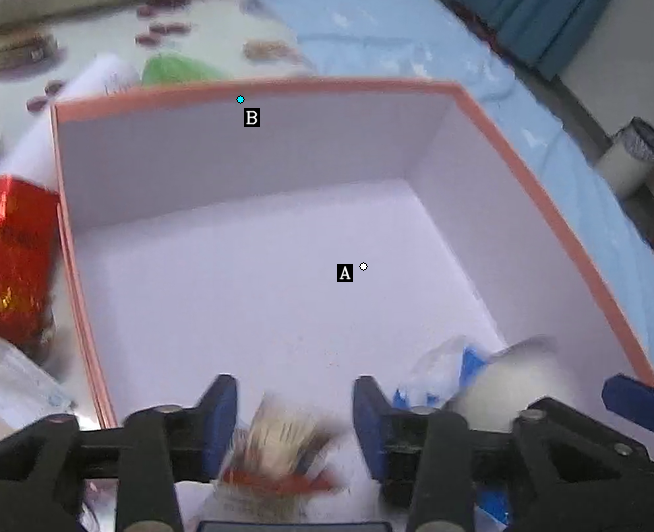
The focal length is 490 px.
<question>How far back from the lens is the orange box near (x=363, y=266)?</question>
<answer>I'd estimate 38.6 cm.</answer>
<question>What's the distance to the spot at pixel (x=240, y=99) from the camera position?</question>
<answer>The camera is 29.2 cm from the spot at pixel (x=240, y=99).</answer>
